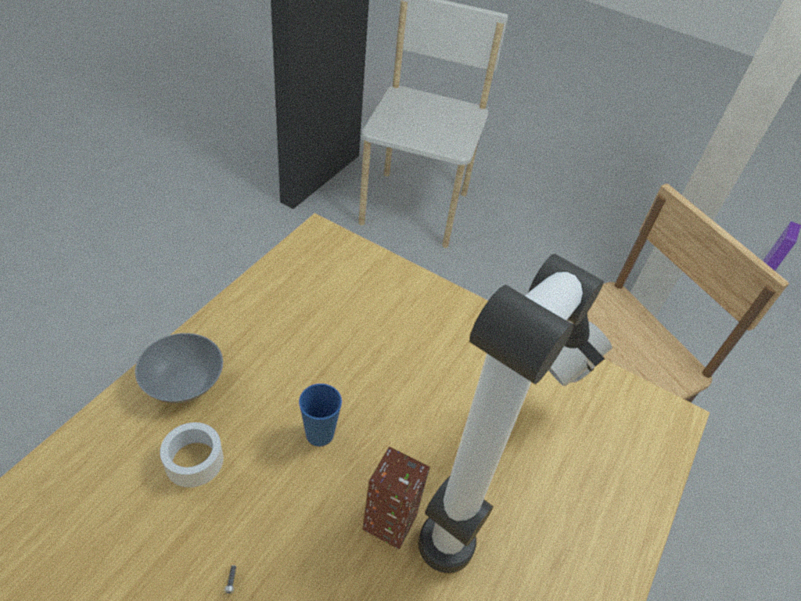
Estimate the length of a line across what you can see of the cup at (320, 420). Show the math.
Physical size ≈ 11.9 cm
Opposite edges: (320, 383), (320, 446)
Apparent size = 446 - 383 = 63 px
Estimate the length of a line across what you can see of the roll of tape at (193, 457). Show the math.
Physical size ≈ 11.1 cm
Opposite edges: (182, 425), (202, 484)
Apparent size = √((202 - 182)² + (484 - 425)²) = 62 px
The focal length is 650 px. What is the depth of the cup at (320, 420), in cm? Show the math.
Depth = focal length · physical size / apparent size = 650 · 11.9 / 63 = 122.8 cm
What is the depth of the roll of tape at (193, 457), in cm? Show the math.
Depth = focal length · physical size / apparent size = 650 · 11.1 / 62 = 116.4 cm
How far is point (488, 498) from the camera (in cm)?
118.4
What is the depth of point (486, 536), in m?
1.136
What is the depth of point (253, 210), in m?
2.848
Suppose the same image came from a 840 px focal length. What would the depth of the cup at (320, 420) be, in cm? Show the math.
Depth = focal length · physical size / apparent size = 840 · 11.9 / 63 = 158.7 cm
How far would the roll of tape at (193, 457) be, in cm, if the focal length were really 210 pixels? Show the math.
Depth = focal length · physical size / apparent size = 210 · 11.1 / 62 = 37.6 cm
